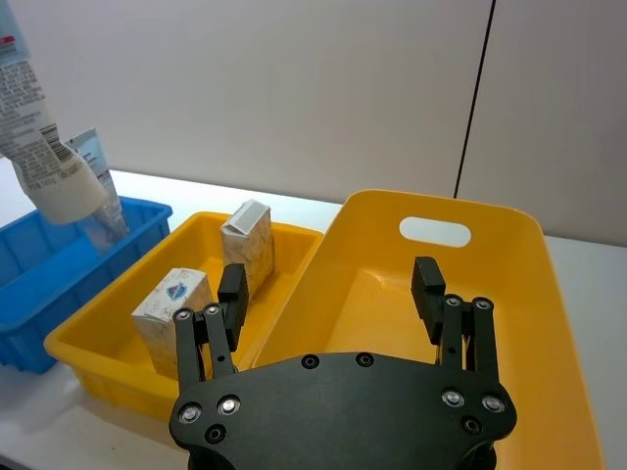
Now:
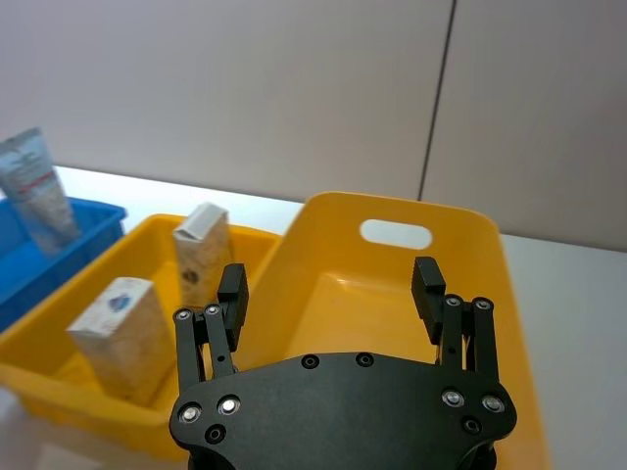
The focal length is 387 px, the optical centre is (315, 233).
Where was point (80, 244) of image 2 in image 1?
[132, 239]
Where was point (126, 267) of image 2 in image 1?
[173, 262]
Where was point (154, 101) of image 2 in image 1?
[196, 104]
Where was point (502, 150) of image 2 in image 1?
[542, 148]
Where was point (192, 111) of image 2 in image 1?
[232, 113]
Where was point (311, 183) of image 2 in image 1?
[346, 183]
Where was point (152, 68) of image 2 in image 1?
[195, 72]
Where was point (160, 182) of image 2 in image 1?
[199, 182]
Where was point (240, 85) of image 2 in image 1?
[279, 87]
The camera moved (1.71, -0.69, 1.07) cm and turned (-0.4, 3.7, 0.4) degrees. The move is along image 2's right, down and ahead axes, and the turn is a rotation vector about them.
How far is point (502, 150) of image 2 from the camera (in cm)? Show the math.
Same point in image 1: (542, 148)
Lens distortion: small
Without the rotation = (542, 148) rotated by (0.4, -3.7, -0.4) degrees = (509, 147)
Parallax in x = 509 - 502 = 7 px, too small to triangulate
Depth by eye ≈ 51.6 cm
